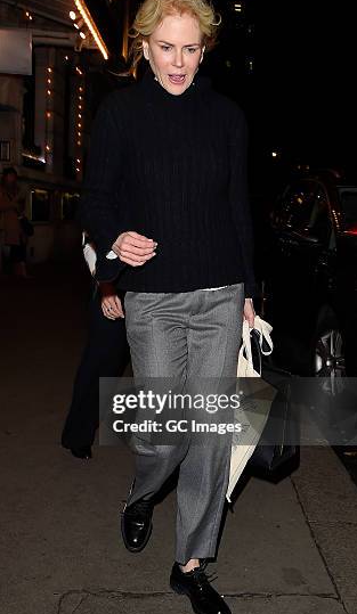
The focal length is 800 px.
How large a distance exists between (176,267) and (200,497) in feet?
2.89

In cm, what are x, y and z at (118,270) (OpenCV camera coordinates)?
(-22, -13, 286)

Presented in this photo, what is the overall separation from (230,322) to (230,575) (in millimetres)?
1080

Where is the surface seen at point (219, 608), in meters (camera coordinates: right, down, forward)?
(0.15, 1.11, 2.94)

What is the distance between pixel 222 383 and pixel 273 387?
37 cm

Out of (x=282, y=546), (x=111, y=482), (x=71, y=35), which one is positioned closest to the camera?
(x=282, y=546)

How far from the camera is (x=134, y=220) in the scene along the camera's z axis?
2981mm

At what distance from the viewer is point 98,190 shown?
115 inches

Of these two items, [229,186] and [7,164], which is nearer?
[229,186]

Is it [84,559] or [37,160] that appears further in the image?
[37,160]

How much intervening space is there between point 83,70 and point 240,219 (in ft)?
73.8

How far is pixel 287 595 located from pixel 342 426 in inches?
87.0

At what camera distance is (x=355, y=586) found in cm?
321

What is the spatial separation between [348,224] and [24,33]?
689 centimetres

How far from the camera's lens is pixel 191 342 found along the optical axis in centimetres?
304

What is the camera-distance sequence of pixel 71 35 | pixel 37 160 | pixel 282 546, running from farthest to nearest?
pixel 37 160 → pixel 71 35 → pixel 282 546

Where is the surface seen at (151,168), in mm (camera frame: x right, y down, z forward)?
(-100, -507, 2903)

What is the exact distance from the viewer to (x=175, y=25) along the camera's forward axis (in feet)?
9.28

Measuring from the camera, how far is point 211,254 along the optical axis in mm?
2960

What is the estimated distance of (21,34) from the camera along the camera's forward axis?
11.1 m

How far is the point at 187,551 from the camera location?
304 cm

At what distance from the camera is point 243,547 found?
142 inches

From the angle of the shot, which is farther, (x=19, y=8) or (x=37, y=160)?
(x=37, y=160)
